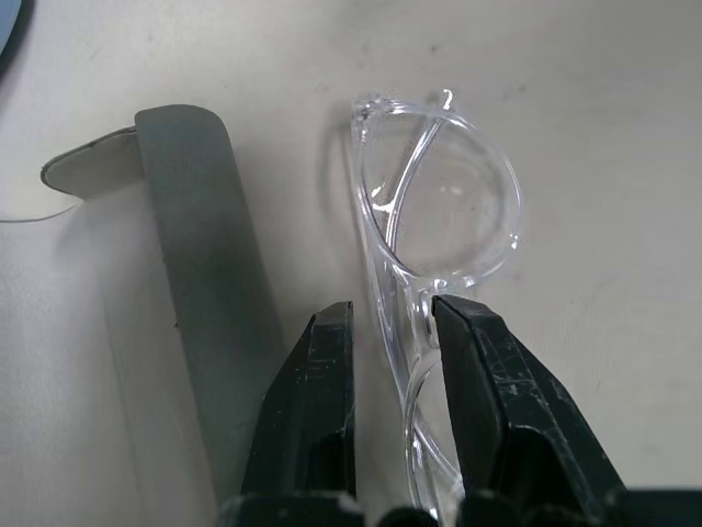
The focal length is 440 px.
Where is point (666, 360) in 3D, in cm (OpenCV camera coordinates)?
(8.2, 2.5, 11.1)

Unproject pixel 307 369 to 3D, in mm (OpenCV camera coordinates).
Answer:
(-7, 18, 74)

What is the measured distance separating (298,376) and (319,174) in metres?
0.08

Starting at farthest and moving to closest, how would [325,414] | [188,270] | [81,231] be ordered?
[81,231], [188,270], [325,414]

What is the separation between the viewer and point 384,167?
0.13 m

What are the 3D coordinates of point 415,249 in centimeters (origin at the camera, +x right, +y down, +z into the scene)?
(1.8, -0.4, 12.1)

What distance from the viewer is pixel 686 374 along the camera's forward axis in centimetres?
11.0

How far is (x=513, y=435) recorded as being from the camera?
62 millimetres

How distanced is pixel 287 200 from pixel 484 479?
0.09m

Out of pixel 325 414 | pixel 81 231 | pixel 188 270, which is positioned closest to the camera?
pixel 325 414

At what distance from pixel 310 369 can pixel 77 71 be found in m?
0.14

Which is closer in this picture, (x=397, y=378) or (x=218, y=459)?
(x=218, y=459)

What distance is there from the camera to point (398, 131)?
0.439 ft

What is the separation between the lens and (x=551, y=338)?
0.381 feet

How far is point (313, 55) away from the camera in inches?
5.57

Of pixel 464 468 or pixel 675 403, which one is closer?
pixel 464 468

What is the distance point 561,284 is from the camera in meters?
0.12

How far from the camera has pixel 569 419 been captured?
0.204ft

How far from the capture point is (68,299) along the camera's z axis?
0.12 meters

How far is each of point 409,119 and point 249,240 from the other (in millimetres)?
63

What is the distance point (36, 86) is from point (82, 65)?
18 millimetres

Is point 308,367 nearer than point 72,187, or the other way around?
point 308,367

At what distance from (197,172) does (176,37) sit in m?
0.07
